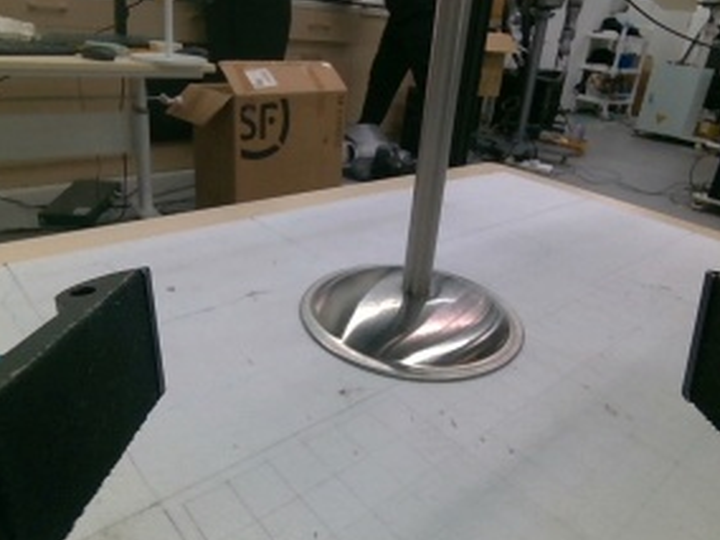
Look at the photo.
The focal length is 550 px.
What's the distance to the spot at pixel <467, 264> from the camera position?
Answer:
Around 489 millimetres.
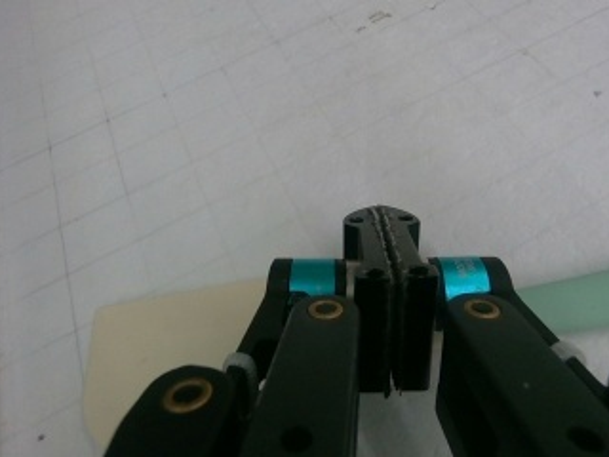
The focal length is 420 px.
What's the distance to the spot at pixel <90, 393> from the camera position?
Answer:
Around 114 millimetres.
